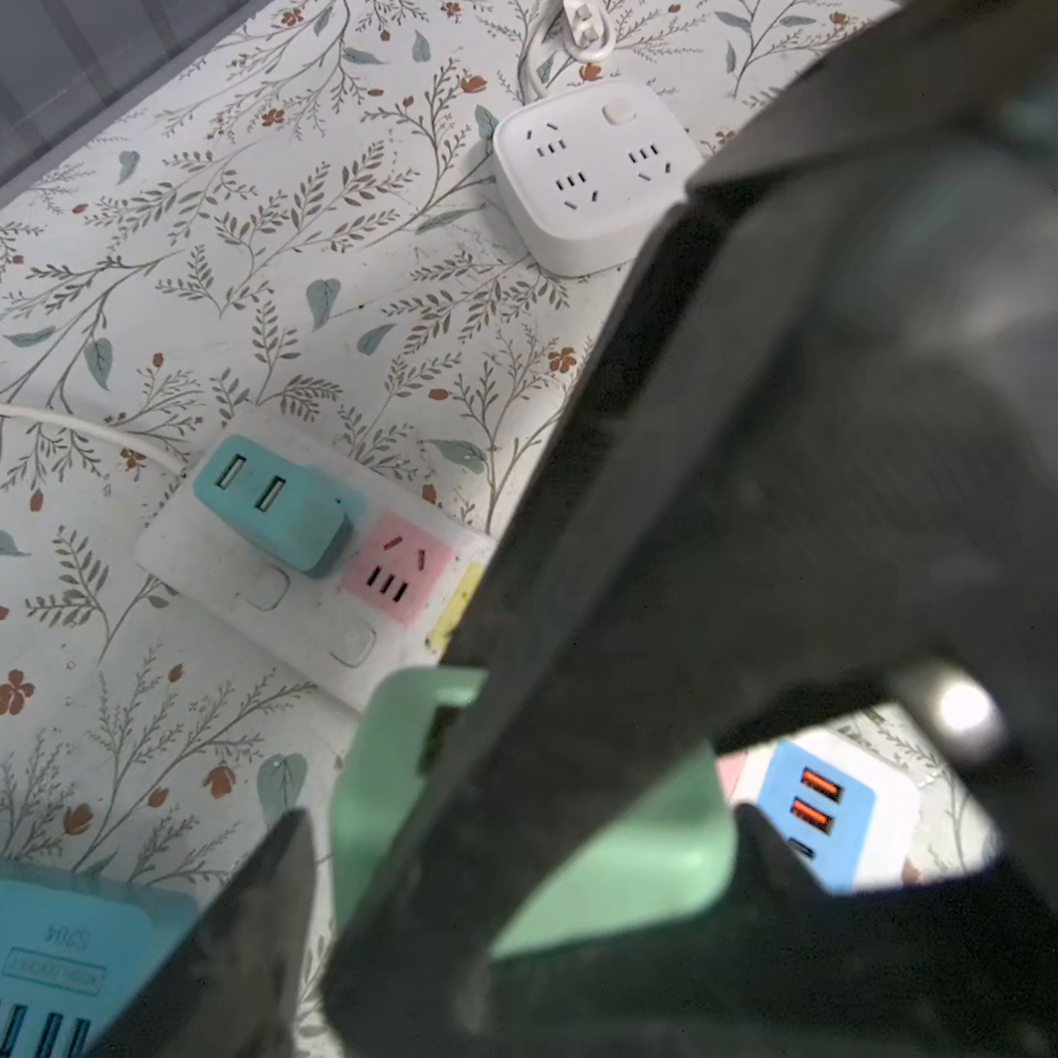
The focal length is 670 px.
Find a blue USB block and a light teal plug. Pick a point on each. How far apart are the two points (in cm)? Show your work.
Blue USB block: at (281, 504), depth ≈ 22.8 cm
Light teal plug: at (686, 861), depth ≈ 6.2 cm
Offset across the image ≈ 9.8 cm
Depth offset = 22.8 - 6.2 = 16.6 cm
Distance = √(offset across the image² + depth offset²) = √(9.8² + 16.6²) = 19.3 cm
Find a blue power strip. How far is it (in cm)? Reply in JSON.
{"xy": [811, 798], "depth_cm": 22.6}
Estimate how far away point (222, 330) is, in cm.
35.6
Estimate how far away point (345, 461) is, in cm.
28.4
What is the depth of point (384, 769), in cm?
6.9
